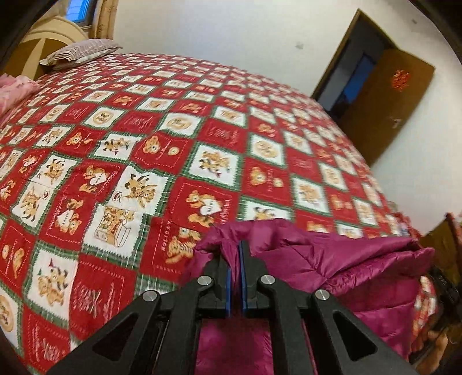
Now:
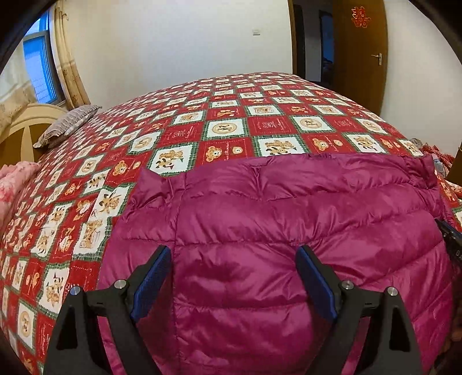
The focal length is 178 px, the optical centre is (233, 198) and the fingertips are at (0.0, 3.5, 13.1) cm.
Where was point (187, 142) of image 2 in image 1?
[232, 151]
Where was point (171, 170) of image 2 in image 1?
[218, 179]
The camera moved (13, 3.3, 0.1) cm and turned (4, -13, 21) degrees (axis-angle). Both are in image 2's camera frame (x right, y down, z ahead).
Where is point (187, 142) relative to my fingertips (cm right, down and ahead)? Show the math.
Same point in image 1: (232, 151)
Lens distortion: small
Corrected for the turn = (232, 151) rotated by (-4, 13, -21) degrees = (257, 159)
Parallax in x = 257 - 187 = 70 px
Pixels from centre = 257 - 233 = 24 px
Depth = (focal length · move right - pixels from centre · move ahead) / parallax = (178 · 13 - 24 · 0.1) / 70 = (2314 - 2.4) / 70 = 2311.6 / 70 = 33.0 cm
Right of the camera ≈ -9.0 cm
Down from the camera ≈ -11.0 cm
Offset = (right, down, depth) - fingertips = (-9.0, -11.0, 33.0) - (0.0, 3.5, 13.1) = (-9.0, -14.5, 19.9) cm
If I closed now, would that point be between the fingertips? no
